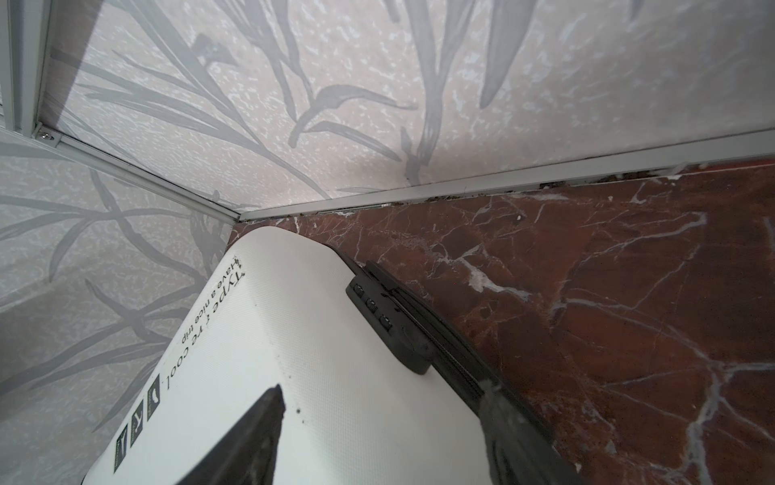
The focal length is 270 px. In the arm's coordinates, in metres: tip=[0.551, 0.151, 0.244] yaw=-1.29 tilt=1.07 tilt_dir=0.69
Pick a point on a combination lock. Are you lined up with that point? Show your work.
Combination lock: at (378, 312)
Spot straight below the gripper: (514, 395)
Offset right in the image ≈ -0.042 m
Offset up in the image ≈ 0.047 m
Image right, in the arm's axes = (cos(yaw), sin(yaw)) = (cos(-1.29), sin(-1.29)) = (0.277, -0.961)
Image up, in the arm's axes = (-sin(yaw), cos(yaw)) = (0.961, 0.277)
Move = offset right × image right + offset up × image up = -0.042 × (0.277, -0.961) + 0.047 × (0.961, 0.277) = (0.034, 0.053) m
New position = tip + move = (0.551, 0.151) + (0.034, 0.053) = (0.585, 0.204) m
Length of the move = √(0.034² + 0.053²) = 0.063 m
Lined up (within 0.02 m)? 0.063 ≥ 0.02, so no
